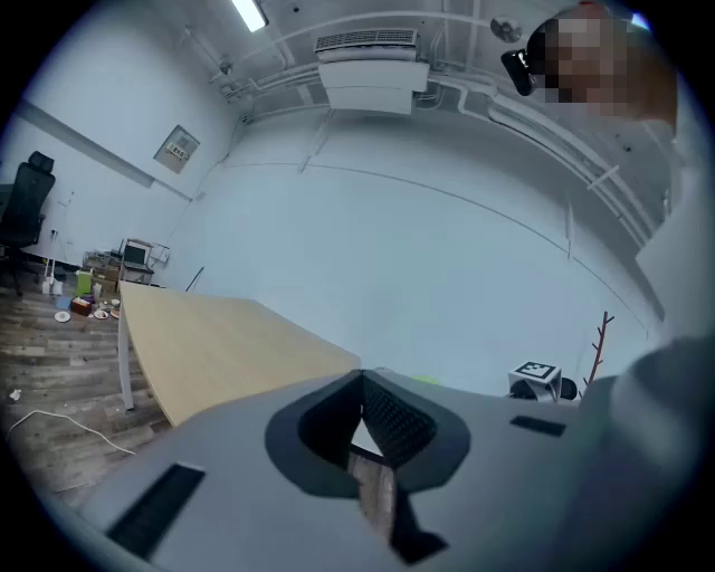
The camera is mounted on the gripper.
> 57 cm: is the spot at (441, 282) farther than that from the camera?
yes
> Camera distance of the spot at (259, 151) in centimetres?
172.0 cm
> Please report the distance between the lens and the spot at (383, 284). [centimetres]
115.1 cm
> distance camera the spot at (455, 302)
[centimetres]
104.0 cm
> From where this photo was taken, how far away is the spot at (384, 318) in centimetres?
111.7 cm
